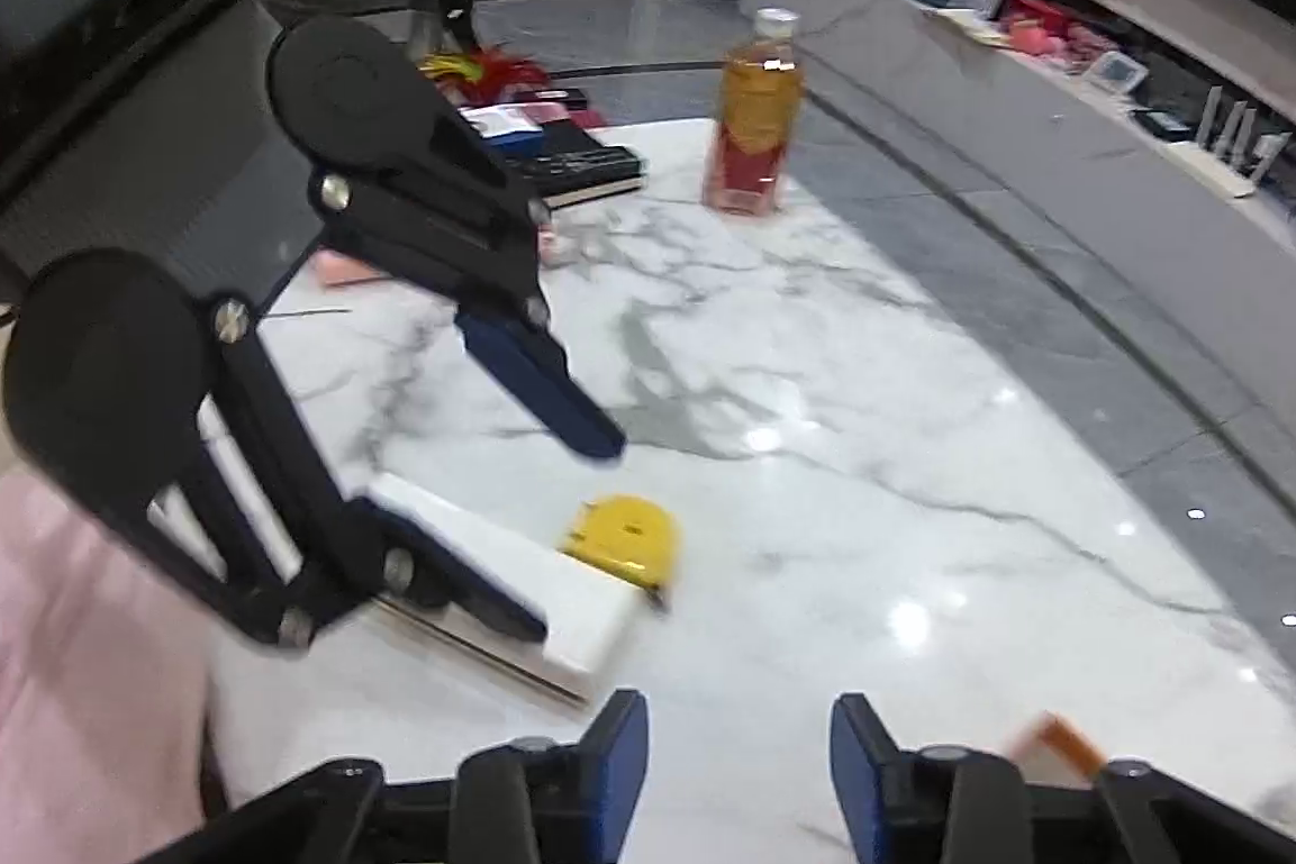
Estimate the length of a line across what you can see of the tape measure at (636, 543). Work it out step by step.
Physical size ≈ 5.8 cm
Edge pixels: (580, 511), (677, 567)
Size in the image = √((677 − 580)² + (567 − 511)²) = 112 px
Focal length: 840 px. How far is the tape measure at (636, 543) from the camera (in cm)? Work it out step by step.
Depth = focal length × physical size ÷ size in the image = 840 × 5.8 ÷ 112 = 43.5 cm
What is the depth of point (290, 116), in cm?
16.3
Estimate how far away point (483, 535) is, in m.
0.40
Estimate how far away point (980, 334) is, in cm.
141.6
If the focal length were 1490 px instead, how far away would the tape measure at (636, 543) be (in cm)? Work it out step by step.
Depth = focal length × physical size ÷ size in the image = 1490 × 5.8 ÷ 112 = 77.2 cm
